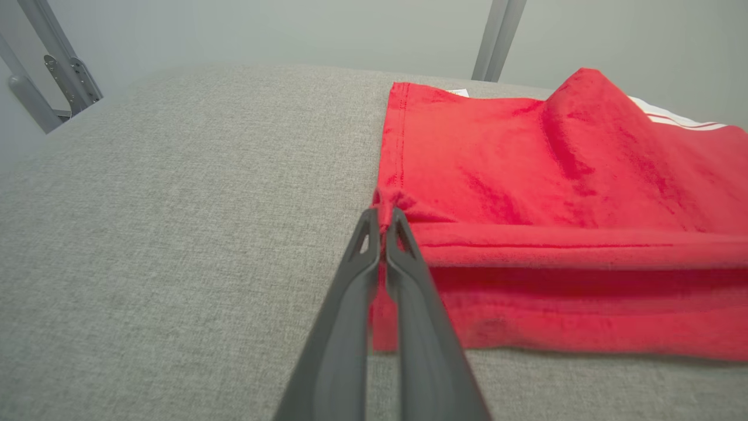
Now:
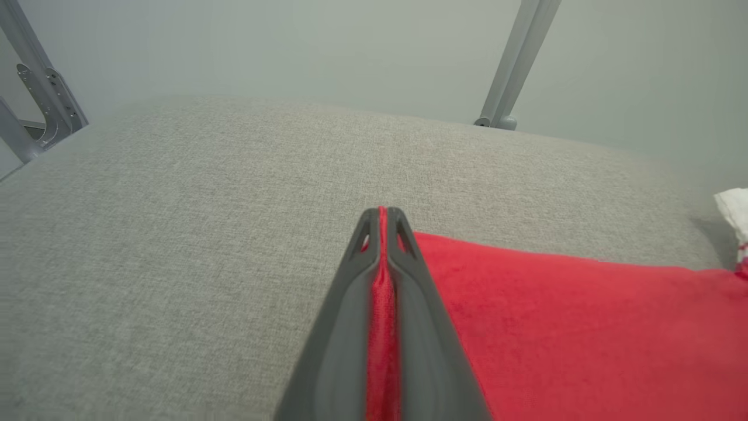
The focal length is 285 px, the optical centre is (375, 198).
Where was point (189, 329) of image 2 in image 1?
[221, 189]
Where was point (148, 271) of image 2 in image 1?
[188, 160]
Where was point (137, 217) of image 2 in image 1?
[176, 132]
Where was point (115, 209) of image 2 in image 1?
[159, 129]
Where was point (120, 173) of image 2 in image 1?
[158, 109]
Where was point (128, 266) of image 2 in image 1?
[173, 159]
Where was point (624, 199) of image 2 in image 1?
hidden
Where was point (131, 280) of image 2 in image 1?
[176, 166]
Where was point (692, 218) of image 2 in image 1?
hidden
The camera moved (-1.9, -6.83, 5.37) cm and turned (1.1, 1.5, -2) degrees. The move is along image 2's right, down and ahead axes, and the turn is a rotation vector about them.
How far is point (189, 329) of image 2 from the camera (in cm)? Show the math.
Same point in image 1: (221, 189)
Lens distortion: small
Without the rotation = (221, 189) rotated by (-1.1, -1.5, 2) degrees = (212, 189)
Shift in y = 189 - 329 = -140 px
Pixels from centre = 189 - 198 = -9 px
Depth = (focal length × move down - pixels from centre × move ahead) / shift = (285 × (-6.83) - (-9) × 5.37) / (-140) = (-1946.55 - (-48.33)) / (-140) = -1898.22 / (-140) = 13.6 cm
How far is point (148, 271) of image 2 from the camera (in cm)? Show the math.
Same point in image 1: (188, 160)
Lens distortion: too large to triangulate
Estimated depth ≈ 14.9 cm
